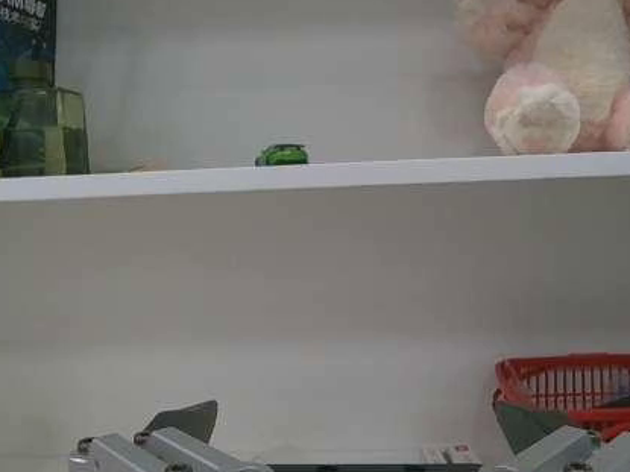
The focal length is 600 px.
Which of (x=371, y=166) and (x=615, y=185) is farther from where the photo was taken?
(x=615, y=185)

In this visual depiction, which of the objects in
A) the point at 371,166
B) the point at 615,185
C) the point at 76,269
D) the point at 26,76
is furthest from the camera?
the point at 76,269

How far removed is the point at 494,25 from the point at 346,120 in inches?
7.70

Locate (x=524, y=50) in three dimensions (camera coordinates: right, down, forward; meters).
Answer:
(0.202, -0.178, 0.582)

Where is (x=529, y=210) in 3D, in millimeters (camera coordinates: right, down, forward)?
(251, -30, 700)

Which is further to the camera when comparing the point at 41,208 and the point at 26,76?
the point at 41,208

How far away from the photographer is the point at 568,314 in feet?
2.320

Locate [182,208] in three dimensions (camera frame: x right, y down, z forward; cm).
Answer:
(-15.8, -3.2, 72.4)

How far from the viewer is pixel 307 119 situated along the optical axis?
2.317ft

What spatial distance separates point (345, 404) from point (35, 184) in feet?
1.436

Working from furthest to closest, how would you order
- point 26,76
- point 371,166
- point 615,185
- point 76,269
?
point 76,269 → point 615,185 → point 26,76 → point 371,166

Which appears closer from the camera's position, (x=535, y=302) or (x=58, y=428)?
(x=535, y=302)

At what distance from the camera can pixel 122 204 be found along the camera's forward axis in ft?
2.390

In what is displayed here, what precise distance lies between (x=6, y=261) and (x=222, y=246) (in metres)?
0.271

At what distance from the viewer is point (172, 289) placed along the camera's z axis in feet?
2.405

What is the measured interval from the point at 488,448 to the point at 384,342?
182 millimetres

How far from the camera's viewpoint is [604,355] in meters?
0.698

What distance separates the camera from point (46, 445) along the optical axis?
0.760 meters

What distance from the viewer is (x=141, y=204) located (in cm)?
72.7

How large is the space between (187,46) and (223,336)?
34.5 centimetres

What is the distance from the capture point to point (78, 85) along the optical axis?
2.364 feet

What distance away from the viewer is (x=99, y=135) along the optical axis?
2.372ft

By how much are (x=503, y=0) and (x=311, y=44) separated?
22.0 centimetres
